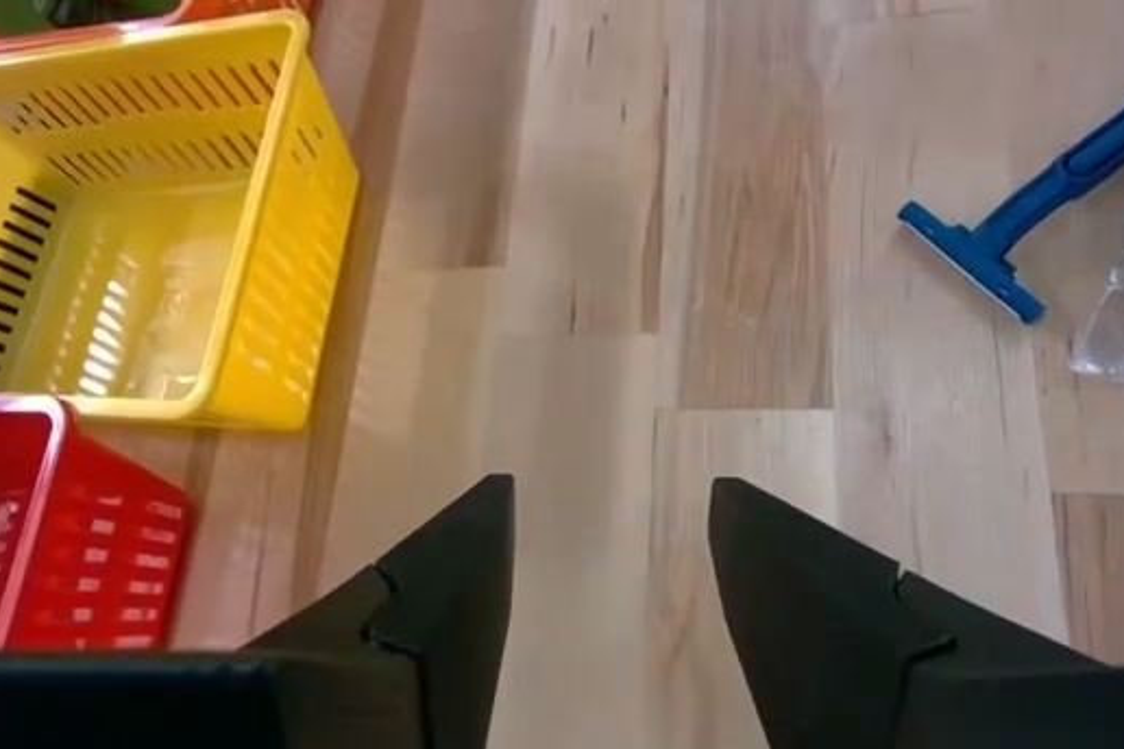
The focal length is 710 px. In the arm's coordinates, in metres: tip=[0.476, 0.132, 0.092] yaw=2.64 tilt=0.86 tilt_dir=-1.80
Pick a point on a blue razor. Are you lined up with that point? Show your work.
Blue razor: at (1070, 177)
Spot straight below the gripper: (678, 602)
Offset right in the picture: about 0.100 m
Offset up in the picture: about 0.086 m
Picture right, in the arm's axes = (cos(yaw), sin(yaw)) = (cos(2.64), sin(2.64)) = (-0.877, 0.481)
Picture up, in the arm's axes = (-sin(yaw), cos(yaw)) = (-0.481, -0.877)
Move = offset right * picture right + offset up * picture up = 0.100 * (-0.877, 0.481) + 0.086 * (-0.481, -0.877) = (-0.129, -0.027) m
New position = tip + move = (0.476, 0.132) + (-0.129, -0.027) = (0.347, 0.105) m
Distance to move = sqrt((-0.129)^2 + (-0.027)^2) = 0.132 m
Lined up (within 0.02 m)? 0.132 >= 0.02, so no
